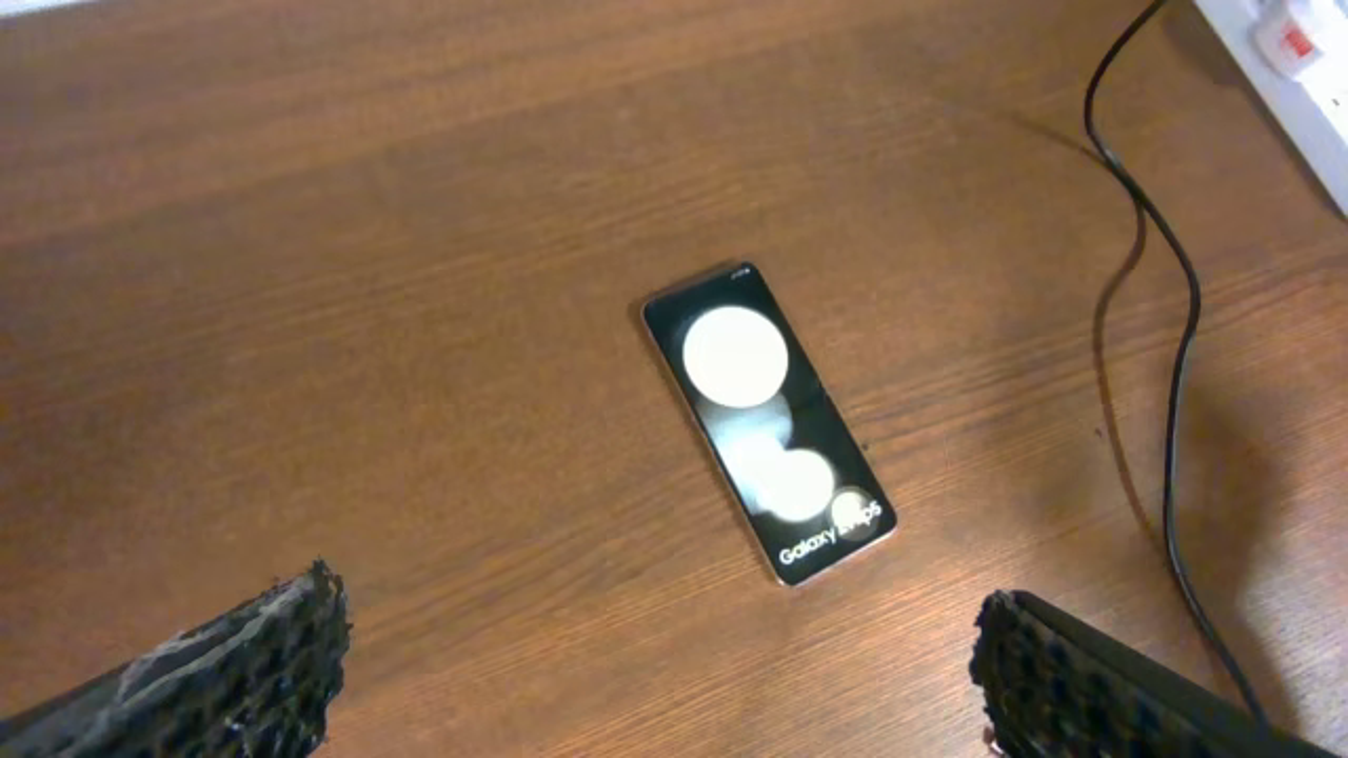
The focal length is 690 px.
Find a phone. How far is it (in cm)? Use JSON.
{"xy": [822, 514], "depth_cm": 34.7}
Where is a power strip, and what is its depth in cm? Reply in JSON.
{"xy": [1309, 104], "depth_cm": 44.4}
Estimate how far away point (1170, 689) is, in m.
0.068
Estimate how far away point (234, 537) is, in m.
0.319
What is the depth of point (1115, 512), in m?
0.372
